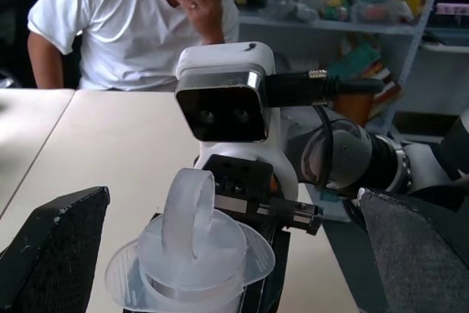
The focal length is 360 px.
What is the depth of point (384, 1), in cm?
144.1
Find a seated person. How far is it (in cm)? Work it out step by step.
Location: (145, 16)
Edges: (27, 22), (238, 22)
Size in pixels = 238 - 27 = 211 px
Physical size ≈ 56.7 cm
Depth = focal length · physical size / size in pixels = 360 · 56.7 / 211 = 96.7 cm
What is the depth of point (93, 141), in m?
0.558
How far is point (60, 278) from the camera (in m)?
0.072
